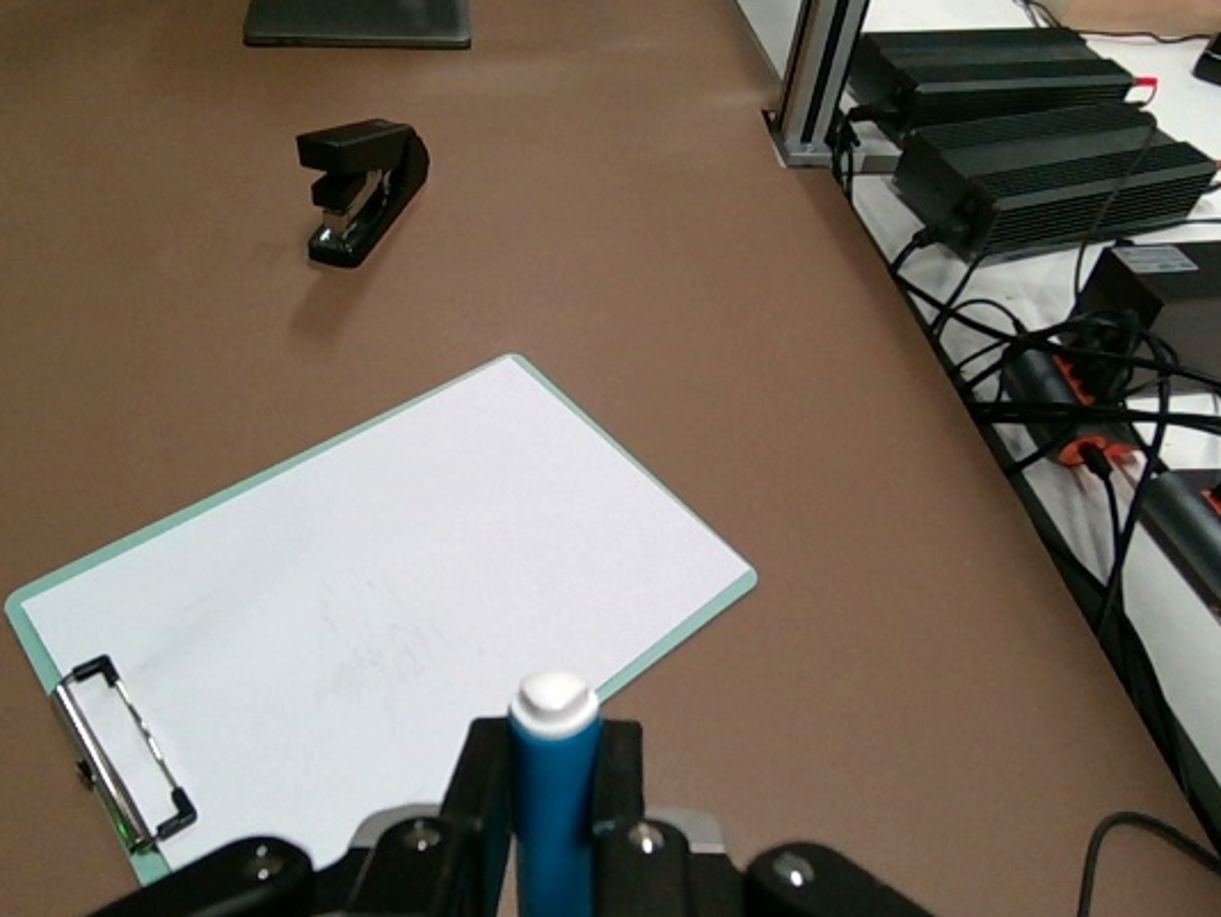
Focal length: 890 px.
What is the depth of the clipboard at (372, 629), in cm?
42.6
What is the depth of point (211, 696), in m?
0.40
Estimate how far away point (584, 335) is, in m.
0.59
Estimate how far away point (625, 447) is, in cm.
53.1
